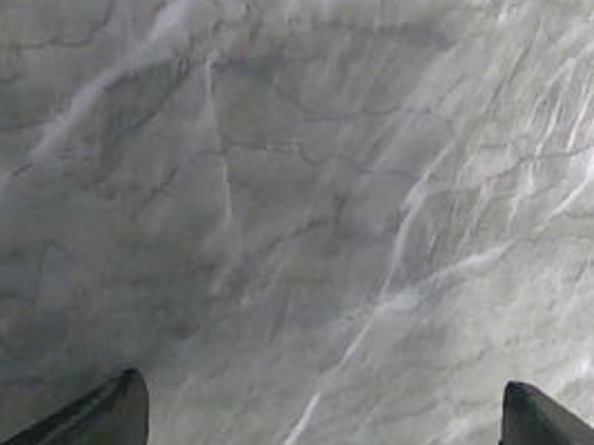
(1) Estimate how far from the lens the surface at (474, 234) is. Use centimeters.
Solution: 16.9 cm.
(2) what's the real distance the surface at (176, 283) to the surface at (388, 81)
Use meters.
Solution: 0.048 m.
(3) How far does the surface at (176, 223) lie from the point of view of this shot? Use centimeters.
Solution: 14.1 cm.
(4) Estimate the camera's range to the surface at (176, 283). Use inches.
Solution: 5.8 in.
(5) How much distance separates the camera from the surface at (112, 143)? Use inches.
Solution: 5.2 in.
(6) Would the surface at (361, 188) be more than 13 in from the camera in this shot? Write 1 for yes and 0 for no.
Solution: 0
